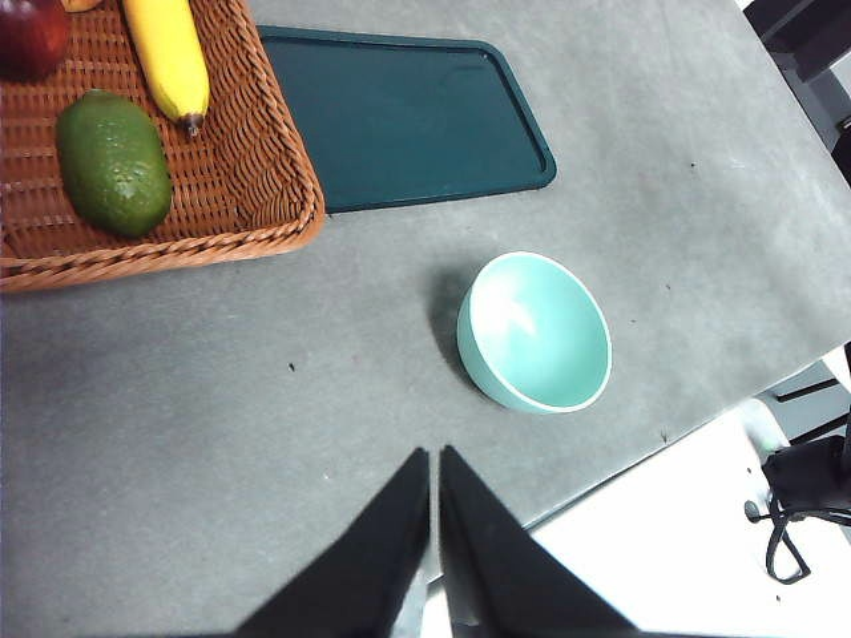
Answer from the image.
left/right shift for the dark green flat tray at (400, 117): 1.2 in left.
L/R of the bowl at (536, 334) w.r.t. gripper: Right.
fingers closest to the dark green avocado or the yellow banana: The dark green avocado.
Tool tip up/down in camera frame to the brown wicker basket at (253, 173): Up.
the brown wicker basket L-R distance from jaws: 4.6 in left.
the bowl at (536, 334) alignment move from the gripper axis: 3.1 in right and 4.3 in down.
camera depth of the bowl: 19.0 in.
